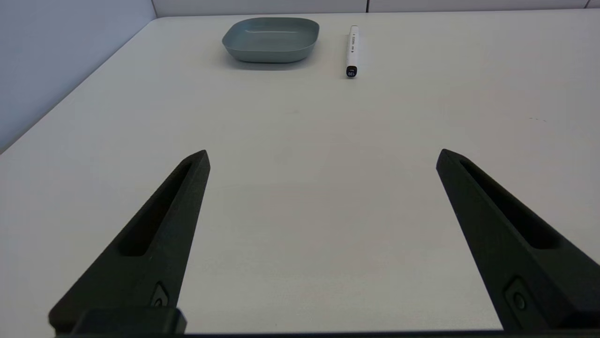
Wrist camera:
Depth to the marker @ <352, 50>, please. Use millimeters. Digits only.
406
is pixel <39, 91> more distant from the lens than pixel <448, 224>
yes
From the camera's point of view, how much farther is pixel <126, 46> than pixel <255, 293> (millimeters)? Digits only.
307
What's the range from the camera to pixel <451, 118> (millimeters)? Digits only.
315
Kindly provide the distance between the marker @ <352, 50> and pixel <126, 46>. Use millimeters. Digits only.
368
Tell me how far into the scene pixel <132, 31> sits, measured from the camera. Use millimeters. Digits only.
509
